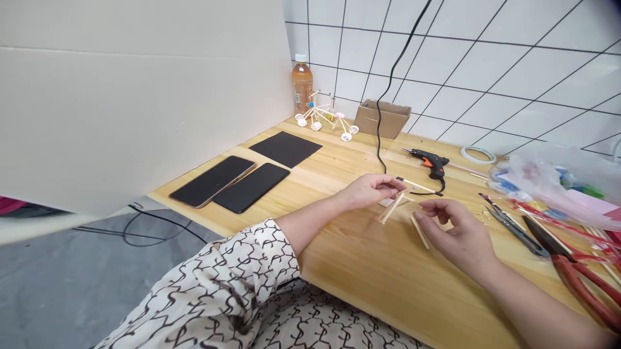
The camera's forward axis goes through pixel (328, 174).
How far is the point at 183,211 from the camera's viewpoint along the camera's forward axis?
283 millimetres

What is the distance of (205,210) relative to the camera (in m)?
0.29

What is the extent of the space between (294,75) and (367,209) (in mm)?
515

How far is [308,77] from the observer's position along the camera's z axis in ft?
1.41

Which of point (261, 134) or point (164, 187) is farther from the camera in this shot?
point (261, 134)

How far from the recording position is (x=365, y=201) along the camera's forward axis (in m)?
0.22

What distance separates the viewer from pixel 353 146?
451 mm

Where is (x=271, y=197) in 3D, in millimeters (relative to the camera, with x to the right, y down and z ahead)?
(-118, 63, 316)

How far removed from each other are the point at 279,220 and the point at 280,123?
441 millimetres

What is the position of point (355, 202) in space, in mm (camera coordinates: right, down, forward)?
(39, 54, 221)

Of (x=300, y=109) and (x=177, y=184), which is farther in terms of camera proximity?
(x=300, y=109)

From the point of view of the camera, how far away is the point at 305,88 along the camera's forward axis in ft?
1.48

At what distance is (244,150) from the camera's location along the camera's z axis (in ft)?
1.34

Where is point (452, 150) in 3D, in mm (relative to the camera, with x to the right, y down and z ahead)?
(389, -99, 473)

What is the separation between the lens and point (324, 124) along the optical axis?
1.761 feet

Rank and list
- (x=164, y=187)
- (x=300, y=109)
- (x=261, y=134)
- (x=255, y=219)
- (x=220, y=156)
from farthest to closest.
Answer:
1. (x=300, y=109)
2. (x=261, y=134)
3. (x=220, y=156)
4. (x=164, y=187)
5. (x=255, y=219)

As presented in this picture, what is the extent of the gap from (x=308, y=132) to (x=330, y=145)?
104 millimetres

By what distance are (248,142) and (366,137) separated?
14.22 inches

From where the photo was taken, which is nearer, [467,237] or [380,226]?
[467,237]

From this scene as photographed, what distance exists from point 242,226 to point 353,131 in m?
0.45

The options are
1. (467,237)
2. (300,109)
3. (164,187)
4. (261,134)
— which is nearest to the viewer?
(467,237)

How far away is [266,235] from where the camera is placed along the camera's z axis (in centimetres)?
19.9

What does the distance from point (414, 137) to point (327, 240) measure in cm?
50.4
